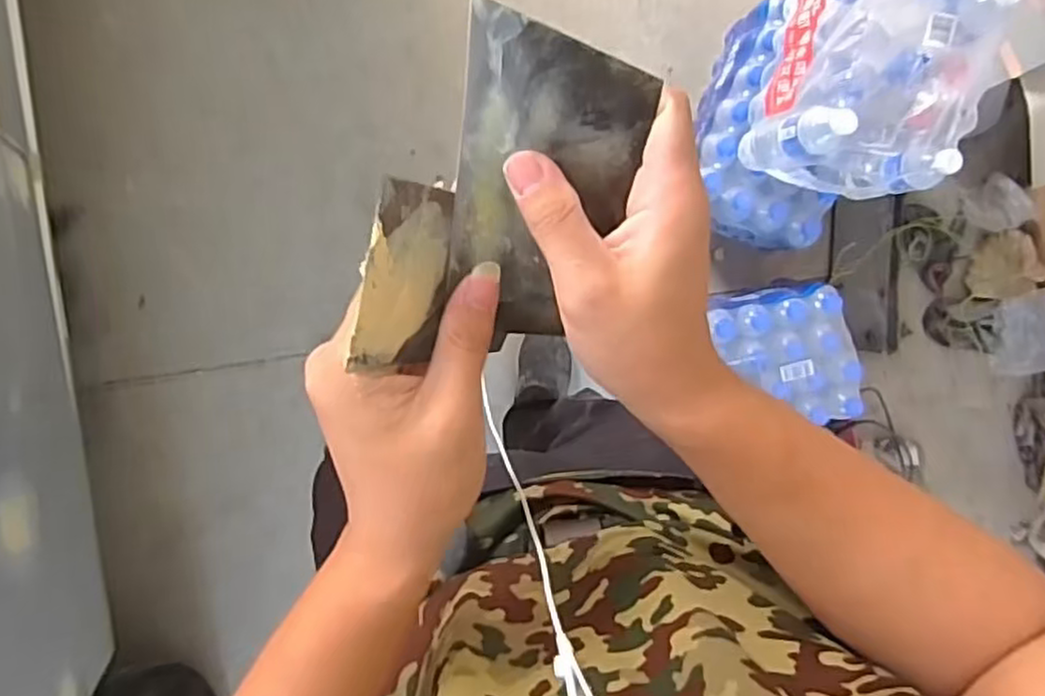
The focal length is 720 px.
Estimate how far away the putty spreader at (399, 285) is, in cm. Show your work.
Endpoints: (418, 182), (388, 372)
True size ≈ 7.6 cm
Size in the image = √((418 - 388)² + (372 - 182)²) = 192 px
Distance from the camera = focal length × true size / size in the image = 720 × 7.6 / 192 = 28.5 cm
